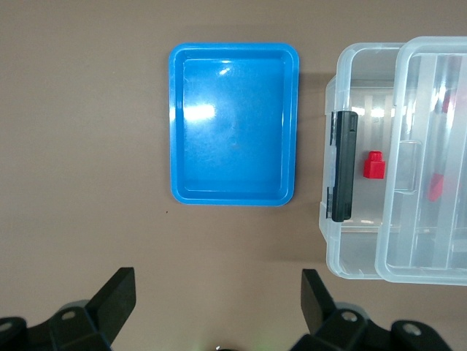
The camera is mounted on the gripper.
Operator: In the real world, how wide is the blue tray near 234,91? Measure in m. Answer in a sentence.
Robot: The blue tray near 234,91 is roughly 0.265 metres across.
